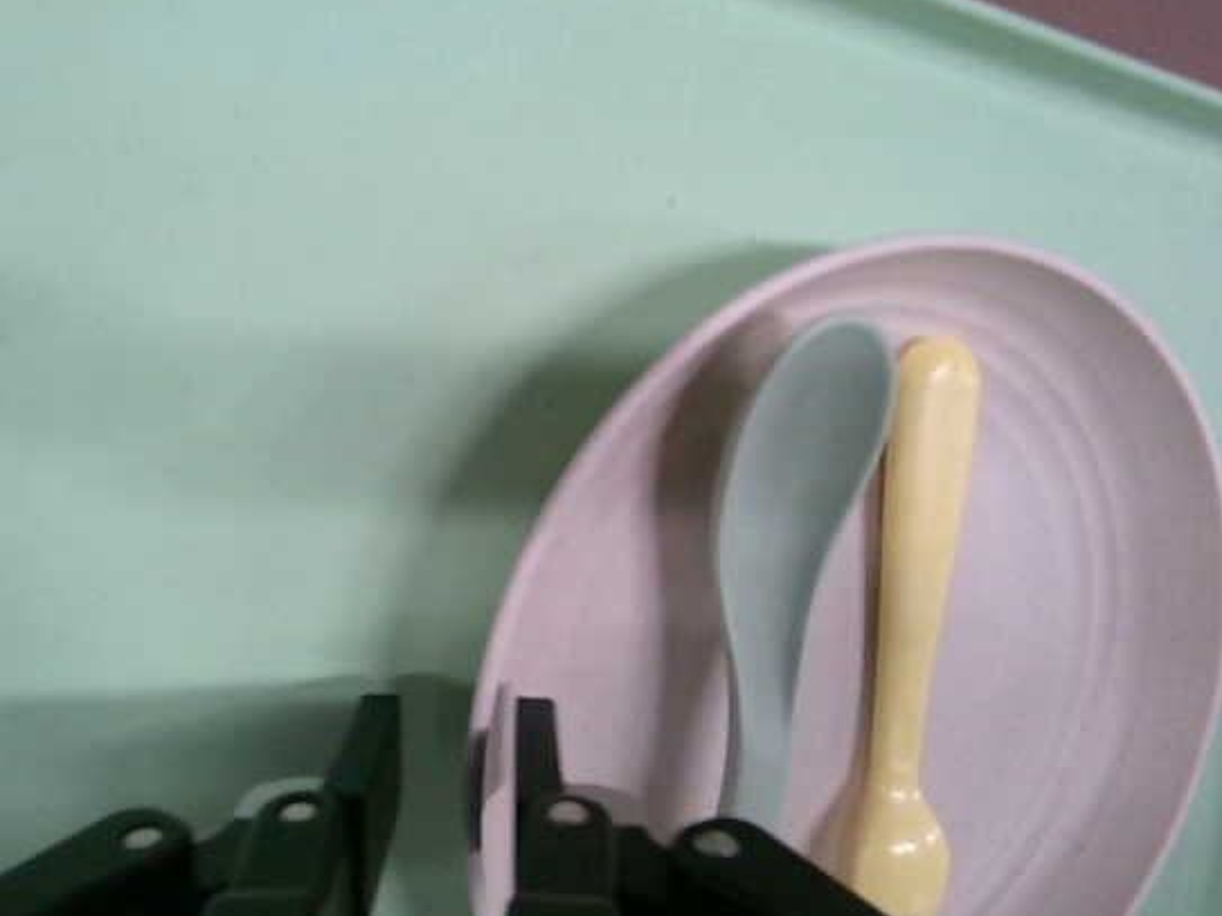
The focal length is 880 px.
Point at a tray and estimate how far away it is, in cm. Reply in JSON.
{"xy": [237, 246], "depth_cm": 14.4}
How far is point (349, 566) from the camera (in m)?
0.159
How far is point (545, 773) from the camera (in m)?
0.133
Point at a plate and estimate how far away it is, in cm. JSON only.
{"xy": [1081, 644], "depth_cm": 22.1}
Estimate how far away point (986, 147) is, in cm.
19.9
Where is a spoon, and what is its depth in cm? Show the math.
Position in the image: (811, 433)
Opposite edges: (733, 715), (842, 315)
Size in the image = √((842 - 733)² + (715 - 315)²) = 415 px
Physical size ≈ 8.1 cm
Depth = focal length · physical size / size in the image = 880 · 8.1 / 415 = 17.2 cm
